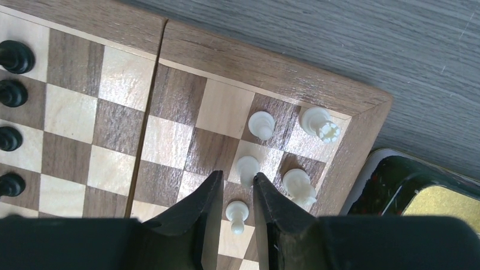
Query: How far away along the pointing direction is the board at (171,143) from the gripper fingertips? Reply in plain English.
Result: 24 millimetres.
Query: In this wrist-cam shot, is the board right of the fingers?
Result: No
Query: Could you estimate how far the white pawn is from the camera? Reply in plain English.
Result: The white pawn sits about 173 millimetres away.
